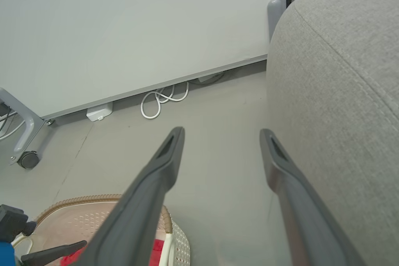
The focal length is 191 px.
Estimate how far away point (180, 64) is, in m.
0.639
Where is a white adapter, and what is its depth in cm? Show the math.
Position in the image: (98, 112)
Opposite edges: (87, 116), (112, 109)
Apparent span = sqrt((112 - 87)**2 + (116 - 109)**2) = 26 px
Actual span ~ 9.9 cm
Depth = focal length * actual span / apparent span = 191 * 9.9 / 26 = 72.7 cm
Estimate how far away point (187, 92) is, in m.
0.739
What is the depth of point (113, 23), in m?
0.522
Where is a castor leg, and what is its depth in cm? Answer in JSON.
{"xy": [26, 135], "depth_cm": 67.8}
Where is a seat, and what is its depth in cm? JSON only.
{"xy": [385, 102], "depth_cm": 11.9}
